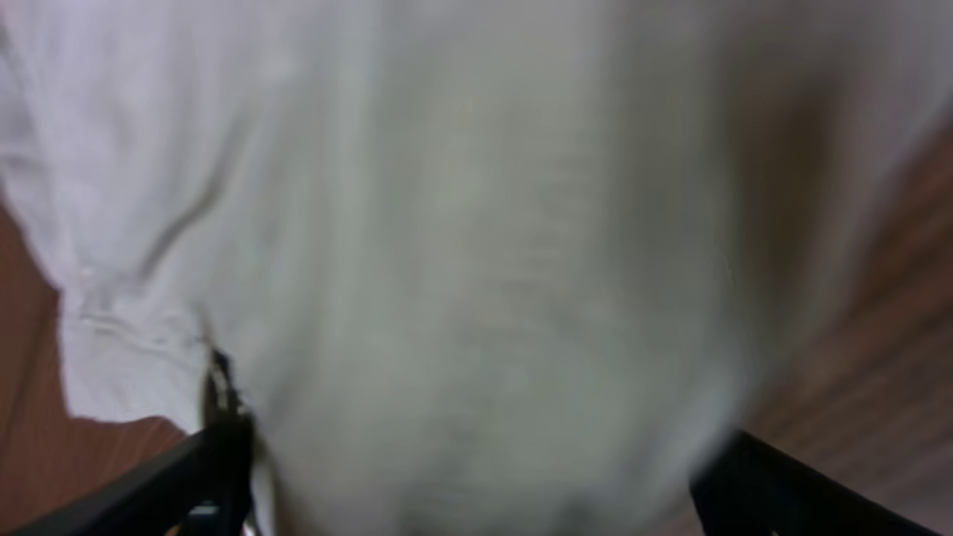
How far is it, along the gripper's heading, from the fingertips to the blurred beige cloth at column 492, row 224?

7.9 cm along the approach axis.

